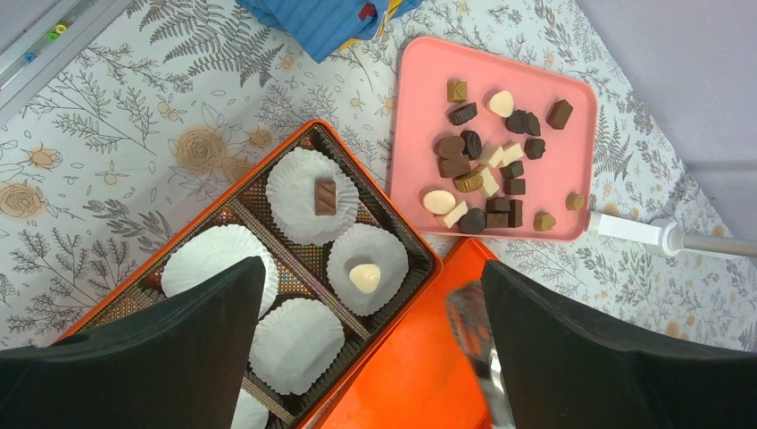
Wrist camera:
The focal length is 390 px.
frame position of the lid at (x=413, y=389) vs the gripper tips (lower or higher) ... lower
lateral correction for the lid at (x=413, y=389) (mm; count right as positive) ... +42
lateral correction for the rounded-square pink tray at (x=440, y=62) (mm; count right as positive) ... +72
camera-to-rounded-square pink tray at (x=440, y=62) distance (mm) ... 446
